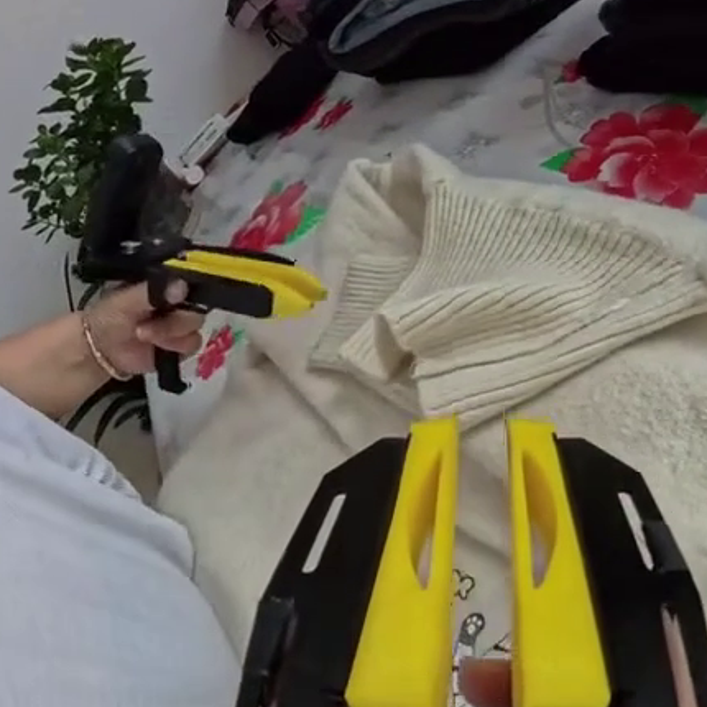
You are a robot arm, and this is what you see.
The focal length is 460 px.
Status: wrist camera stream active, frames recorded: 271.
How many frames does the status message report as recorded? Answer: The status message reports 271 recorded frames.
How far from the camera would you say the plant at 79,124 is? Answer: 996 mm
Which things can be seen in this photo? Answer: The photo shows a cream knitted garment, a flowered sheet, a leafy green plant, dark items at the back, a person's arm with a bracelet, and two black and yellow grippers.
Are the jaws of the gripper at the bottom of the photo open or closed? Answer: Slightly open.
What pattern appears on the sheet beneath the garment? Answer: A floral print.
